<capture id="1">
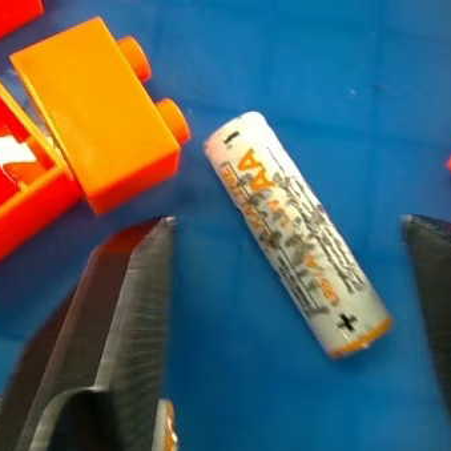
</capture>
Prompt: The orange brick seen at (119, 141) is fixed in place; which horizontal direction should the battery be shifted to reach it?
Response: left

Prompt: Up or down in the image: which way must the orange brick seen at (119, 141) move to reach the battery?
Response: down

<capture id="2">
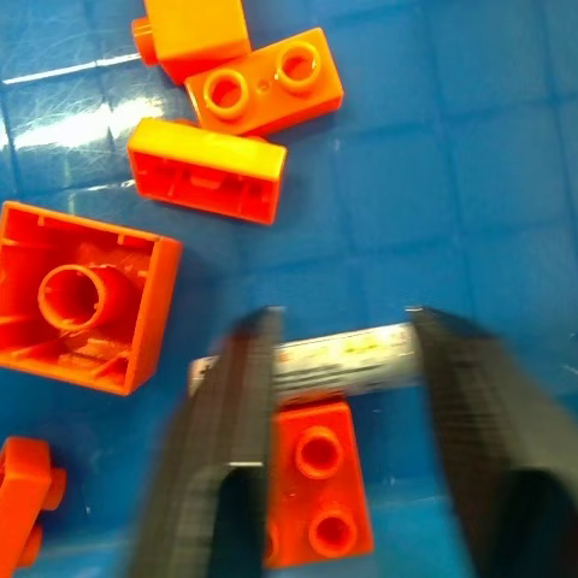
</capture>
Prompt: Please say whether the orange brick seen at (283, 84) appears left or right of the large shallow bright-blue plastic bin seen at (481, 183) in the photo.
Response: left

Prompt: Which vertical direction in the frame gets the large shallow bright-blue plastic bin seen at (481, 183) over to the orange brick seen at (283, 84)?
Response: up

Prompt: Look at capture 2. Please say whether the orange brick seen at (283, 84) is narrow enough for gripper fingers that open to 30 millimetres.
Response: Yes.

